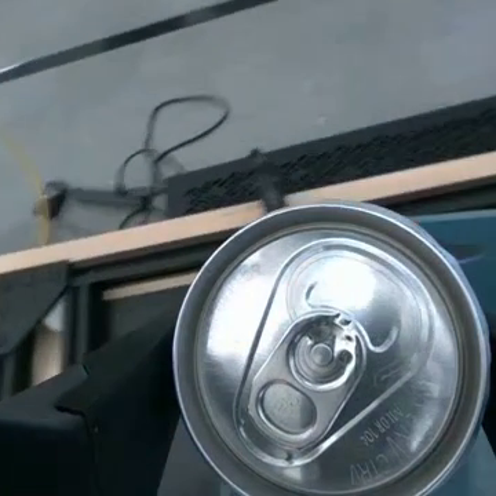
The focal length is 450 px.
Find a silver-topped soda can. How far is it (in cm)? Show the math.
Position in the image: (331, 345)
Edges: (174, 350), (486, 347)
Span in the image = √((486 − 174)² + (350 − 347)²) = 312 px
Physical span ≈ 5.6 cm
Depth = focal length × physical span / span in the image = 450 × 5.6 / 312 = 8.1 cm
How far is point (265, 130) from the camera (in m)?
1.314
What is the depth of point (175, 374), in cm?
8.2
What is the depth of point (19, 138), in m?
1.534
